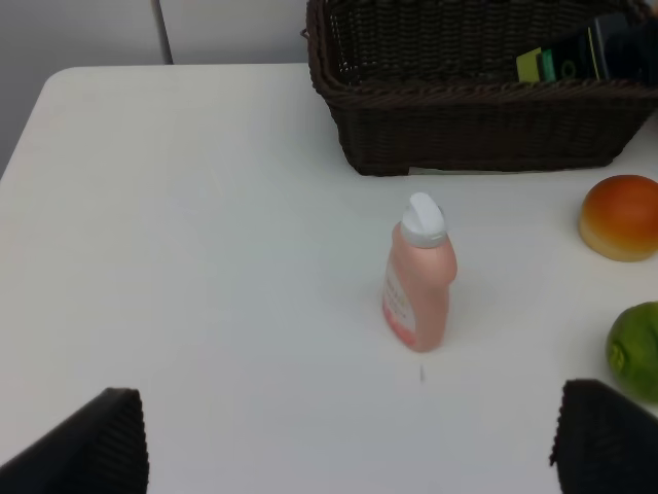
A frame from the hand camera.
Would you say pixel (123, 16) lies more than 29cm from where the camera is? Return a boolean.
true
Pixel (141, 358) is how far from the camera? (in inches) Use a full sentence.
Measured from the camera, pixel (141, 358) is 16.8in away.
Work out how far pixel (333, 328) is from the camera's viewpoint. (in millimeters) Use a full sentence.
Pixel (333, 328) lies at roughly 444mm from the camera.
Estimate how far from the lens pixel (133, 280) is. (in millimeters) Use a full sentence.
In camera coordinates, pixel (133, 280) has a depth of 472mm.
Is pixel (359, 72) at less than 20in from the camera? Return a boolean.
false
